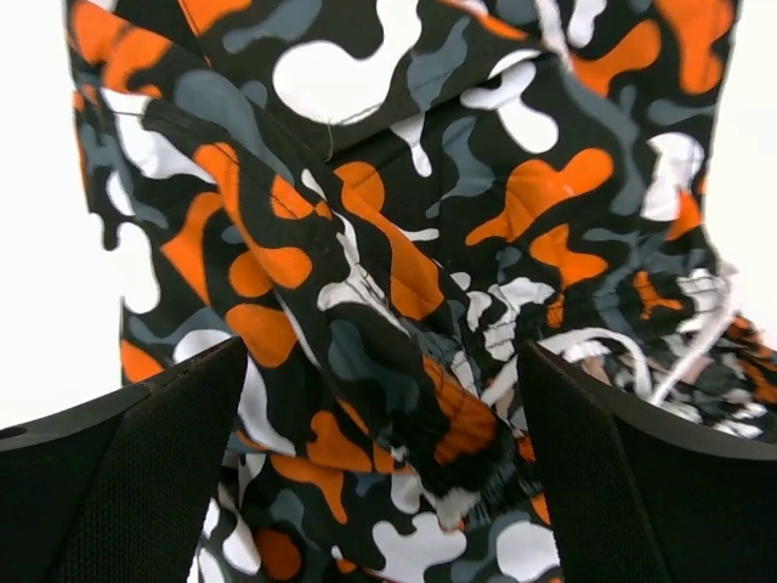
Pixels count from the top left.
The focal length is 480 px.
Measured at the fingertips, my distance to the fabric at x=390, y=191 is 7.1 centimetres.
